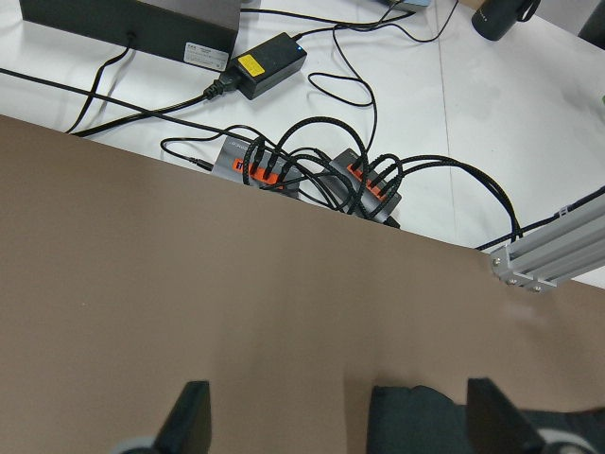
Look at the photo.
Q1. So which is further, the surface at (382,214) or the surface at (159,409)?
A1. The surface at (382,214).

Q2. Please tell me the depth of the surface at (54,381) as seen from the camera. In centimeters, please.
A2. About 28.2 cm.

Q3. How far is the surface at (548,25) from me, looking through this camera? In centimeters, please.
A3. About 103.3 cm.

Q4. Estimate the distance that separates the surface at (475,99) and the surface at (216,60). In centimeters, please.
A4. About 45.3 cm.

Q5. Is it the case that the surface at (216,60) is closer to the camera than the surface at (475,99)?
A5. Yes.

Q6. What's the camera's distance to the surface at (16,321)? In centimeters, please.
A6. About 29.0 cm.

